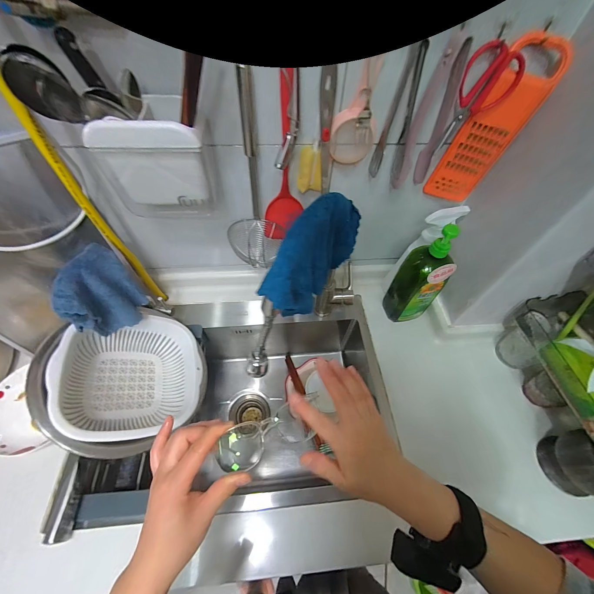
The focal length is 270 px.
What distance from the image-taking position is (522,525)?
1.732 feet

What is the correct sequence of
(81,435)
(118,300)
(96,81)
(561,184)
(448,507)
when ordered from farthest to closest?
1. (118,300)
2. (81,435)
3. (561,184)
4. (96,81)
5. (448,507)

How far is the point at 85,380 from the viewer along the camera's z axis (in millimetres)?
531

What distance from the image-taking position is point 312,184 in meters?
0.499

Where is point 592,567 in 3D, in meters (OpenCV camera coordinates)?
(0.492, 0.451, 0.454)

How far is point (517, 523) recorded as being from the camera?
53.2 centimetres

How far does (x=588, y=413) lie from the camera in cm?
45.1

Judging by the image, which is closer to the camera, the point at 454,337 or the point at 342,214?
the point at 342,214

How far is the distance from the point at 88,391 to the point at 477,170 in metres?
0.850

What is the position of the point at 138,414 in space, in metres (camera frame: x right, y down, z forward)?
(-0.329, 0.243, 0.564)

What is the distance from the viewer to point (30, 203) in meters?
0.458

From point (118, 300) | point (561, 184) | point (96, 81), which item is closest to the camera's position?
point (96, 81)

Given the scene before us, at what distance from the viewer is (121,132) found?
1.150 ft

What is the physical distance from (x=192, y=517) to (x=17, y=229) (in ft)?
1.733

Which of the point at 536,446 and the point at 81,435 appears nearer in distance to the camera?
the point at 81,435

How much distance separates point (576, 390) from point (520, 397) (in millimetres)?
153

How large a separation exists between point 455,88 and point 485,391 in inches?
23.44

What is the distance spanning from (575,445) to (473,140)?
549 mm

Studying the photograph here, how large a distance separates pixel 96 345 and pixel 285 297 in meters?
0.461

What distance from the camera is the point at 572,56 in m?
0.372

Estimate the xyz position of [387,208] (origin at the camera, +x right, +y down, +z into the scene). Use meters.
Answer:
(0.201, -0.196, 0.606)

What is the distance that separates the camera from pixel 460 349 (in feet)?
2.130

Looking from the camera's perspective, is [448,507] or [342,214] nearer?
[448,507]
